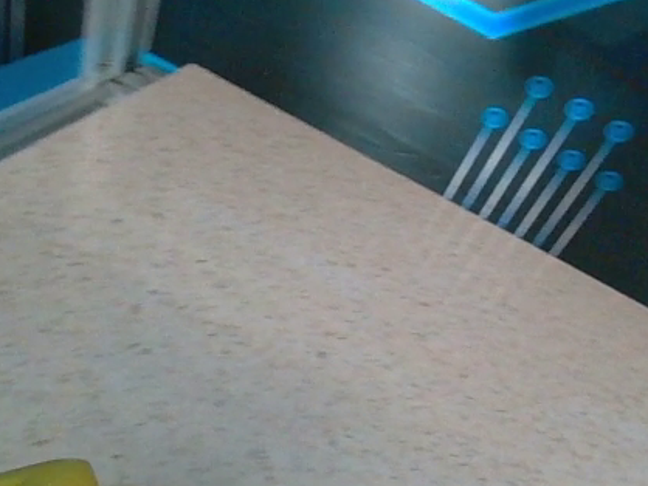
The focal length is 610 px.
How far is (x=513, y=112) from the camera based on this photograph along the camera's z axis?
0.491m

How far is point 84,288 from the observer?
329 mm

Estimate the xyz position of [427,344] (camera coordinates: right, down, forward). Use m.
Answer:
(0.067, 0.066, 0.386)

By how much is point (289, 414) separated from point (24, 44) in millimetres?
359

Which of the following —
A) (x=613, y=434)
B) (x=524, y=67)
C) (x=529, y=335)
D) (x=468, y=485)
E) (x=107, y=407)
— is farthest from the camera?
(x=524, y=67)

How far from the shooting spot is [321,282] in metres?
0.397

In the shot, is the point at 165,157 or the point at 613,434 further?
the point at 165,157

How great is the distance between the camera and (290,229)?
16.80 inches

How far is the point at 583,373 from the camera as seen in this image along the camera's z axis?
1.377 ft

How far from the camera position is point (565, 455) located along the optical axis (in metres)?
0.352

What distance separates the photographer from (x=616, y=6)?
43.1 cm

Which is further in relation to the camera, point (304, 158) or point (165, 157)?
point (304, 158)

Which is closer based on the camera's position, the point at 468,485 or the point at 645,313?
the point at 468,485

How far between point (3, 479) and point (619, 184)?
504 mm

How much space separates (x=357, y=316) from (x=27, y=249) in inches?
7.44

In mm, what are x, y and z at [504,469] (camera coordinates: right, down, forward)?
(102, 129, 328)

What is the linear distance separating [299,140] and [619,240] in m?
0.294

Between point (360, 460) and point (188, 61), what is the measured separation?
0.406 metres

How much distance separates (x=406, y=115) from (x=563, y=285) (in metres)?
0.200

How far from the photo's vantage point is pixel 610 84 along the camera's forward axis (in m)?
0.456

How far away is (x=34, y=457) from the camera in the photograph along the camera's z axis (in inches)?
9.96

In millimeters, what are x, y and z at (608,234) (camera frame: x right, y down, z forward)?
(251, -8, 510)

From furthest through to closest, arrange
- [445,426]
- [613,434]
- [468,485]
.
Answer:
[613,434] > [445,426] > [468,485]
